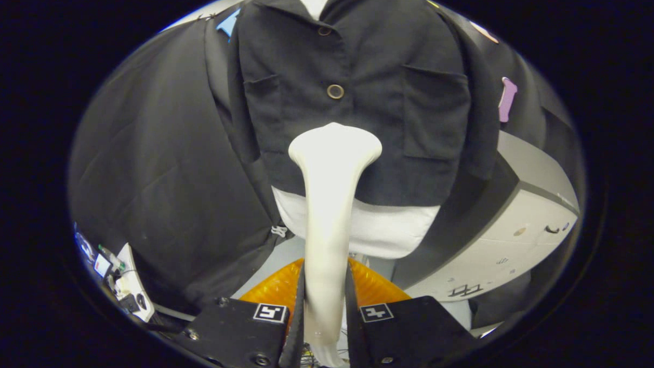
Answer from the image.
Question: The spot at pixel (261,100) is how far from the camera?
Answer: That's 7.2 in.

Question: Distance of the spot at pixel (376,312) from the lens?
Answer: Around 2.2 in.

Question: Quick one: depth of the bottom button near (335,91)?
Answer: 6.0 in or so.

Question: Depth estimate for the spot at pixel (270,288), please.
Answer: It's 3.3 in away.

